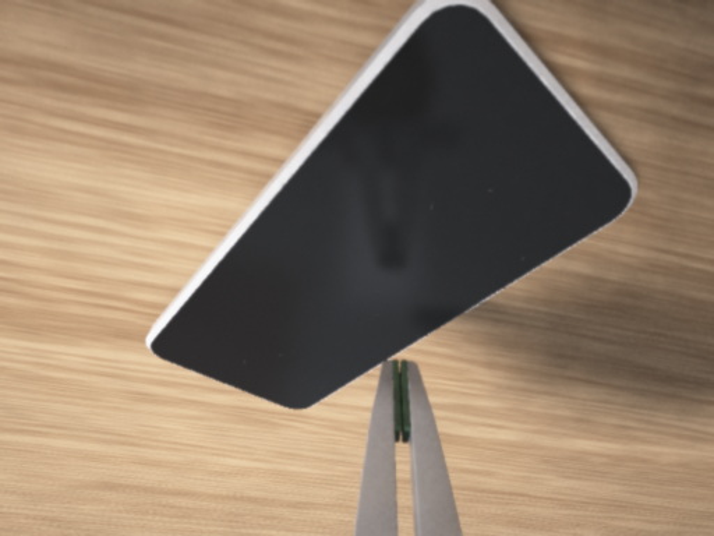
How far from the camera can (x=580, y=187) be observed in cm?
10.6

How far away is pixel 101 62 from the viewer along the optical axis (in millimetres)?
96

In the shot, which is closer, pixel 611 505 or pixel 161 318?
pixel 161 318

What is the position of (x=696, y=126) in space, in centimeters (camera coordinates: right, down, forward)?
(8.3, -3.5, 10.3)

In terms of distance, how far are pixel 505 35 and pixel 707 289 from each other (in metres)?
0.121

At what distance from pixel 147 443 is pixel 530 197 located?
0.243 m

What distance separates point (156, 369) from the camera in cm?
18.6

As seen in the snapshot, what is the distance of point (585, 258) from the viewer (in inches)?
5.27

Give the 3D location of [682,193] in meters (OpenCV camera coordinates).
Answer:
(0.090, -0.021, 0.116)

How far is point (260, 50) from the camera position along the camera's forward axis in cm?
9.3

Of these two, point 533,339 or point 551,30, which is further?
point 533,339

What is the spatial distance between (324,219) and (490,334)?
0.283ft

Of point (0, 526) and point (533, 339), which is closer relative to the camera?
point (533, 339)

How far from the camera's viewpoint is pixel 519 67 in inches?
3.40

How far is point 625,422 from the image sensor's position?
0.688ft

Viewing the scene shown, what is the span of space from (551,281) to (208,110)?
118 mm

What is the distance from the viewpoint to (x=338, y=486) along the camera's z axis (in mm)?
282
